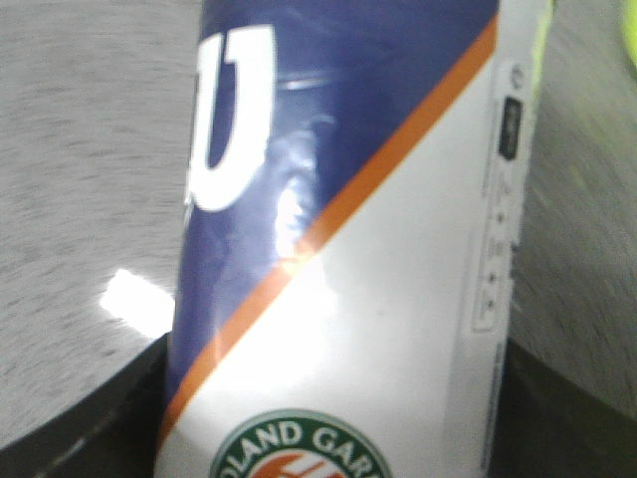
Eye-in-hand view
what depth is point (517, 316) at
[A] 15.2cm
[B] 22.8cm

B

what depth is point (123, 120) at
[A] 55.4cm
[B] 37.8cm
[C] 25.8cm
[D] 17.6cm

C

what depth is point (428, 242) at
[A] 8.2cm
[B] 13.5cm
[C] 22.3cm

A

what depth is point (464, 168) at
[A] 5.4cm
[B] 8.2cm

B

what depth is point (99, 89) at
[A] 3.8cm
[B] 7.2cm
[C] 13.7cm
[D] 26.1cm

D

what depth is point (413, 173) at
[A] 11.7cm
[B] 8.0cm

B

